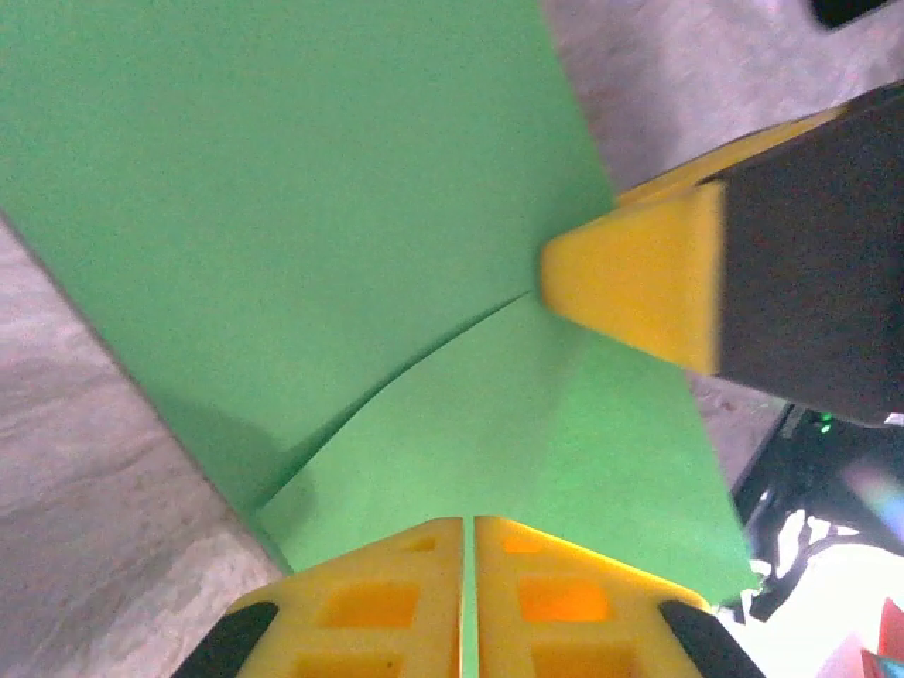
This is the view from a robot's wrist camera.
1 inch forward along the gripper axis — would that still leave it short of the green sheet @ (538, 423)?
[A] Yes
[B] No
[A] Yes
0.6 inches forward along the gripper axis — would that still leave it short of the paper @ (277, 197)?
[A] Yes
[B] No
[A] Yes
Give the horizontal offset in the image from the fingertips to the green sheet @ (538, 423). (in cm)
2.0 centimeters right
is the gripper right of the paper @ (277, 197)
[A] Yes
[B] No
[A] Yes
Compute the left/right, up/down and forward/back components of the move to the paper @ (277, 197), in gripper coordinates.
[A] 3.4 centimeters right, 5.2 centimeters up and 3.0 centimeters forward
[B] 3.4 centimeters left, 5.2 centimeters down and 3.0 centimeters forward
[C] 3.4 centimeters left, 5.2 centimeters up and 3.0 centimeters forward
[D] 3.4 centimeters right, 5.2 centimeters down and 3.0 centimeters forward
[C] 3.4 centimeters left, 5.2 centimeters up and 3.0 centimeters forward
